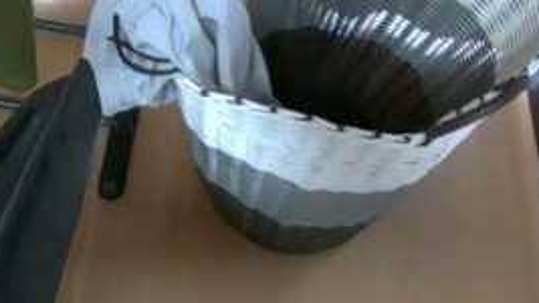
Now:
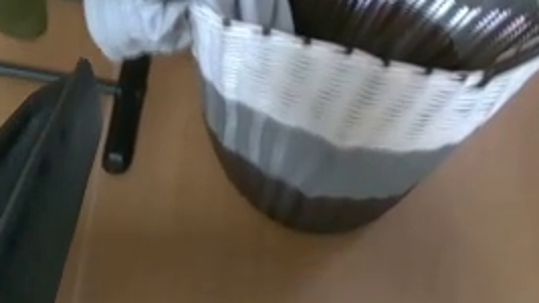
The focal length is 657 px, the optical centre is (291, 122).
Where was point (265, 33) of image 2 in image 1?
[237, 102]
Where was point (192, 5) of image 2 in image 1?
[175, 76]
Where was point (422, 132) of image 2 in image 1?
[379, 178]
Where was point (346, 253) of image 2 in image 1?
[318, 270]
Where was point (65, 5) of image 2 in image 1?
[60, 36]
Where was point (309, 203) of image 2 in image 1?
[284, 230]
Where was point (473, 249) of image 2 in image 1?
[435, 265]
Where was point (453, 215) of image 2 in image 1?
[417, 233]
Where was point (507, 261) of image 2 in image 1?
[466, 276]
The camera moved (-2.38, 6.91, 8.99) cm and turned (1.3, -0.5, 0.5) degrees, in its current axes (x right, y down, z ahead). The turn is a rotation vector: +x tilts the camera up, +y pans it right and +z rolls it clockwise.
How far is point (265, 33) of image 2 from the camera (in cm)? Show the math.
In image 1: (237, 102)
Lens distortion: small
Corrected for the turn = (237, 102) rotated by (-1.3, 0.5, -0.5) degrees = (243, 117)
Parallax in y = 117 − 33 = 84 px
Pixels from centre = 117 − 122 = -5 px
Depth = (focal length × move down − pixels from centre × move ahead) ÷ parallax = (657 × 6.91 − (-5) × 8.99) ÷ 84 = (4539.87 − (-44.95)) ÷ 84 = 4584.82 ÷ 84 = 54.6 cm
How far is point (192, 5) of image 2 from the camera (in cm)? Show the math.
In image 1: (175, 76)
Lens distortion: small
Corrected for the turn = (175, 76) rotated by (-1.3, 0.5, -0.5) degrees = (181, 92)
Parallax in y = 92 − 5 = 87 px
Pixels from centre = 92 − 122 = -30 px
Depth = (focal length × move down − pixels from centre × move ahead) ÷ parallax = (657 × 6.91 − (-30) × 8.99) ÷ 87 = (4539.87 − (-269.7)) ÷ 87 = 4809.57 ÷ 87 = 55.3 cm
